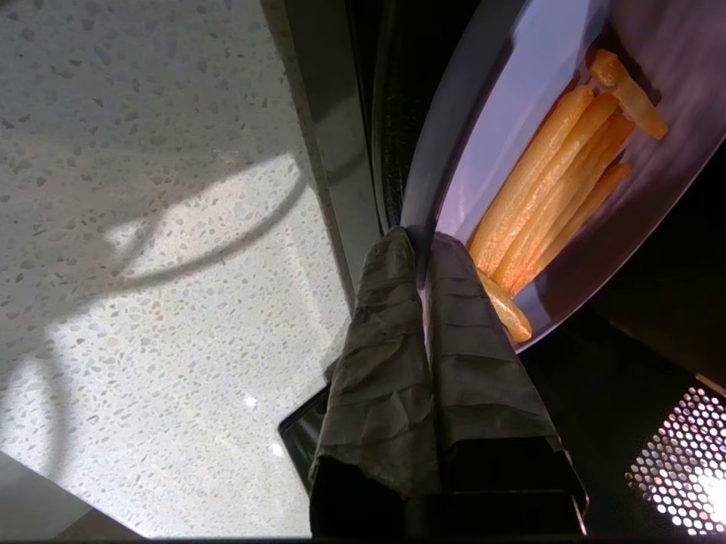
In terms of distance from the camera, by what margin does the spot at pixel 203,294 exceed the spot at pixel 175,118? Measure in inches. Leave out the unit. 2
Who is nearer to the camera, the orange sticks at 551,180 or the spot at pixel 251,260? orange sticks at 551,180
What's the range from the camera to the spot at pixel 249,106? Measure in inches. Leave out the unit. 7
